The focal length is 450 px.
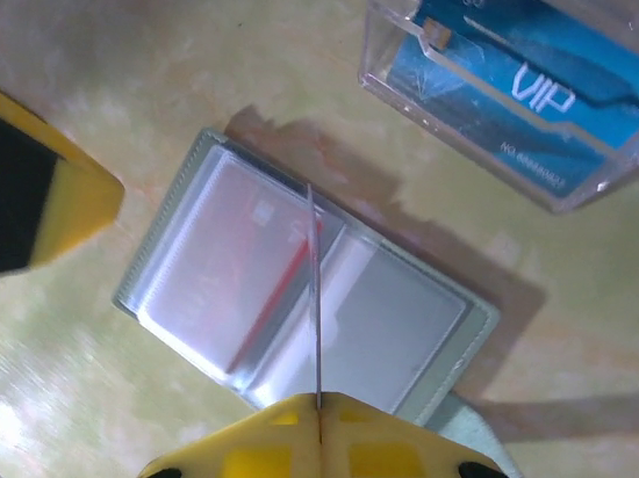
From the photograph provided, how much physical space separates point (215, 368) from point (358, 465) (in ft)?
0.521

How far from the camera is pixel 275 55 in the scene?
213mm

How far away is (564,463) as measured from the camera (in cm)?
18.7

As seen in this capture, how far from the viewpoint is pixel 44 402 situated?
253 millimetres

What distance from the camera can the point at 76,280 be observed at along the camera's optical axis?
9.68 inches

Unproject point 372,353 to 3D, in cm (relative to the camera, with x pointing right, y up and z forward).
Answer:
(2.3, -5.0, 19.8)

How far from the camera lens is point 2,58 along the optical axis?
25.5cm

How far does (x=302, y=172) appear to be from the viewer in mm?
212

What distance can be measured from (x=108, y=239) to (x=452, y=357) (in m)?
0.183

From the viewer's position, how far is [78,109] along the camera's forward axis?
243mm

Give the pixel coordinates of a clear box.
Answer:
(517, 71)

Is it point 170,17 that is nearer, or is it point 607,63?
point 607,63

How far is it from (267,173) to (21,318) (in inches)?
6.89

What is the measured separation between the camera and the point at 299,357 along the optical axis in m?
0.206

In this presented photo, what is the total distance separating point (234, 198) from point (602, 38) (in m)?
0.149

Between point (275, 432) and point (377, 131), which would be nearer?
point (275, 432)

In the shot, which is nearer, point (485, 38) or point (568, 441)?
point (485, 38)

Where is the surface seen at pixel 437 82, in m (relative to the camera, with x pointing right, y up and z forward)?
(0.046, 0.061, 0.177)
